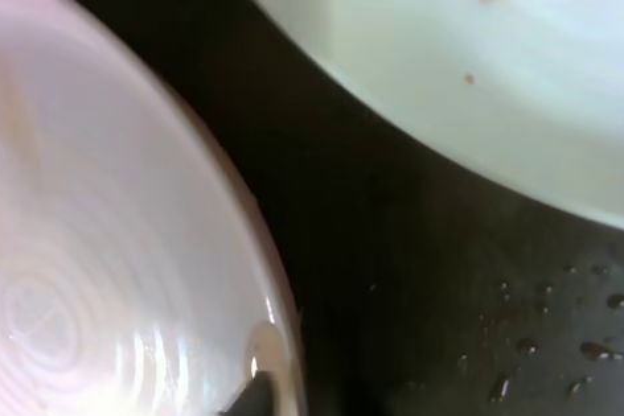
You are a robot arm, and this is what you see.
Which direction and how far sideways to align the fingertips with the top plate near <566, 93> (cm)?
4.4 cm right to line up with the top plate near <566, 93>.
